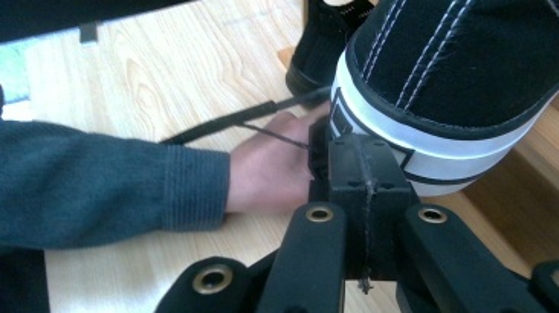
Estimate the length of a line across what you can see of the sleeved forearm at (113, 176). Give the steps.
True size ≈ 7.7 cm
Edges: (111, 240), (115, 137)
Size in pixels = √((115 − 111)² + (240 − 137)²) = 103 px
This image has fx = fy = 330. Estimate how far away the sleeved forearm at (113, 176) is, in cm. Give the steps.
Distance from the camera = focal length × true size ÷ size in pixels = 330 × 7.7 ÷ 103 = 24.7 cm
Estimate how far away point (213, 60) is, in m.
0.45
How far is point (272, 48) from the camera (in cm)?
47.3
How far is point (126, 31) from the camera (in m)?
0.48
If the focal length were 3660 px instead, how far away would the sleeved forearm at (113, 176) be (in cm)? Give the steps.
Distance from the camera = focal length × true size ÷ size in pixels = 3660 × 7.7 ÷ 103 = 273.6 cm
